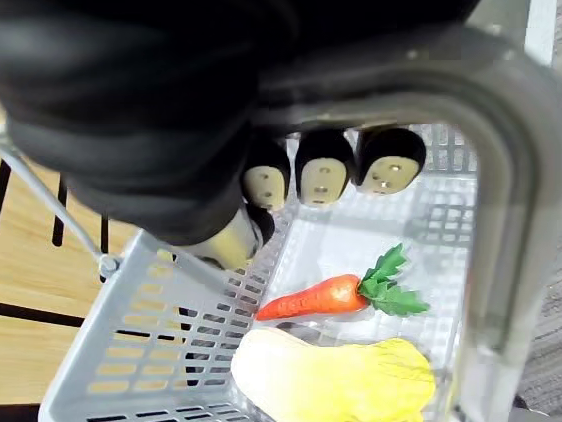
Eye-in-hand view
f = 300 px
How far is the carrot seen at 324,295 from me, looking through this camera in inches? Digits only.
12.4
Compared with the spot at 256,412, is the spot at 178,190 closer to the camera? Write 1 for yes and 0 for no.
1
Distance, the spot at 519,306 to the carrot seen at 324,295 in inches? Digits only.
10.0
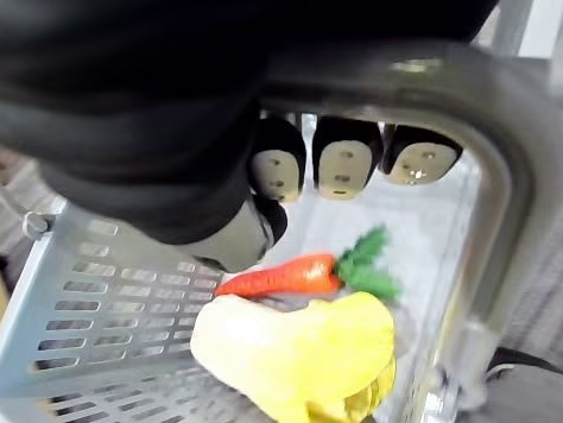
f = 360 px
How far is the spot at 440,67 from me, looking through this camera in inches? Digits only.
2.4
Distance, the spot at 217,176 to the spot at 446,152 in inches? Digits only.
2.1
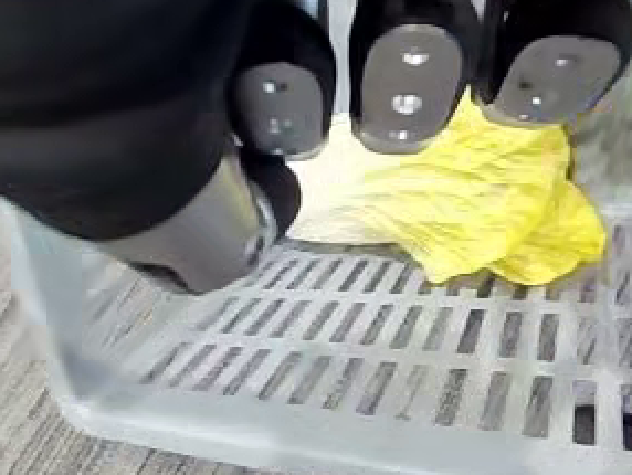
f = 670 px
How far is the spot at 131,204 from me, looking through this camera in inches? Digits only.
3.1
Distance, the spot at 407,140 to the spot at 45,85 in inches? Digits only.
2.4
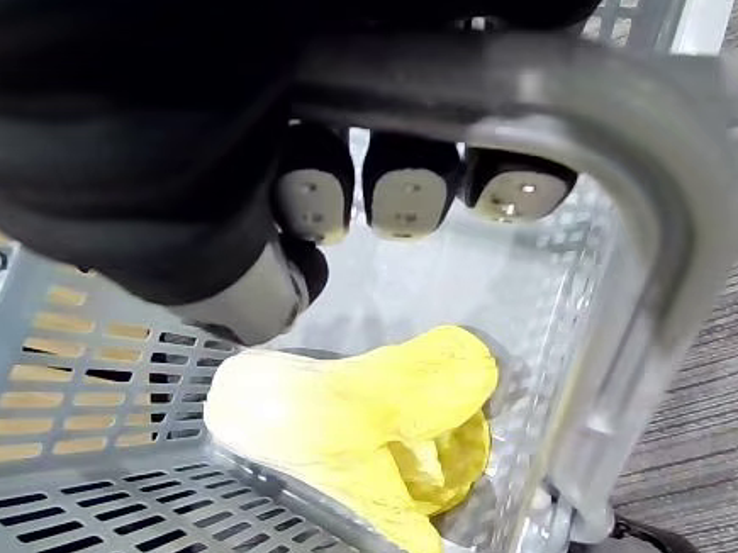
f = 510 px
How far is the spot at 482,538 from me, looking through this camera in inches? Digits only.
13.2
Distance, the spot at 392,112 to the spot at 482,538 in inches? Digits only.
13.0
